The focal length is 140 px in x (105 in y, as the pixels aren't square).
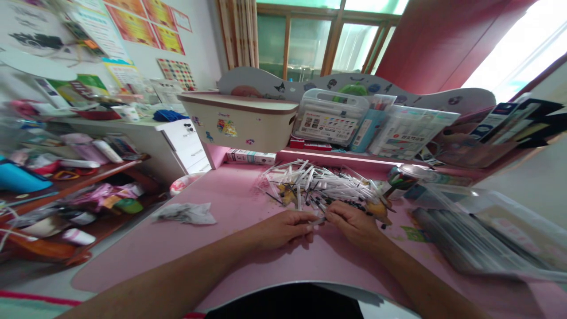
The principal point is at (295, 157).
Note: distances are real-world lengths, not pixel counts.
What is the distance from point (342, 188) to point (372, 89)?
364 millimetres

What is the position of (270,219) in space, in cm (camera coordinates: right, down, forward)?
(-4.3, 14.4, 23.9)

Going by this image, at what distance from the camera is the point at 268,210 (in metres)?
0.336

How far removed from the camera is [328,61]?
1.848 metres

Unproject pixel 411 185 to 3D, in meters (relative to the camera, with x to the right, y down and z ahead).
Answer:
(0.314, 0.103, 0.371)

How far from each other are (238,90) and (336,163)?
459 millimetres

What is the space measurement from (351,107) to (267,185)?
1.191 feet

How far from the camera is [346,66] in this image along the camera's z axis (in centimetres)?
270.9

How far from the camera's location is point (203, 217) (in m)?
0.292

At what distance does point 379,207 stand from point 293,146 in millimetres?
325

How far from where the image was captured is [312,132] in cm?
37.1

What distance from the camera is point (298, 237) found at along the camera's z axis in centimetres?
25.3

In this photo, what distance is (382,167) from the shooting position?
2.101 ft

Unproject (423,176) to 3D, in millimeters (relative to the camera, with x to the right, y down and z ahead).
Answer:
(333, 66, 358)

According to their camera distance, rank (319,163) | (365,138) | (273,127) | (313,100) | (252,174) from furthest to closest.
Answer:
(319,163)
(252,174)
(365,138)
(313,100)
(273,127)

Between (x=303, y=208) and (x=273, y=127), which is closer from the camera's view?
(x=273, y=127)

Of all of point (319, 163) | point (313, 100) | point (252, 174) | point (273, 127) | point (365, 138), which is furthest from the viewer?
point (319, 163)

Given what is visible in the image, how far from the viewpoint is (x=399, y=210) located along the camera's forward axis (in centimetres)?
37.9

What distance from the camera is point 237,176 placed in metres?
0.451

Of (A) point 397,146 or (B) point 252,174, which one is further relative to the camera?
(B) point 252,174

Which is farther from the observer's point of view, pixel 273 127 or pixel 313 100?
pixel 313 100

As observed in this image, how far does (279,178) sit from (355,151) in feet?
0.850

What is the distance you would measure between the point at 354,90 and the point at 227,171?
1.637 ft
